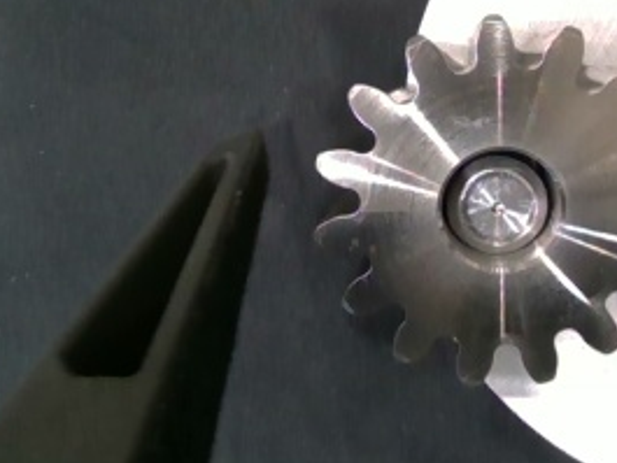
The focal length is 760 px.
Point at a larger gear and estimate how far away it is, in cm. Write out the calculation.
Pixel: (506, 215)
Edges: (494, 17), (505, 340)
Apparent size = sqrt((505 - 494)^2 + (340 - 17)^2) = 323 px
Physical size ≈ 4.6 cm
Distance from the camera = focal length * physical size / apparent size = 760 * 4.6 / 323 = 10.8 cm
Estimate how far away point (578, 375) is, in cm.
14.3
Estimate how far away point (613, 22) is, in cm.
12.9
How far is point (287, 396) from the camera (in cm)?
15.0
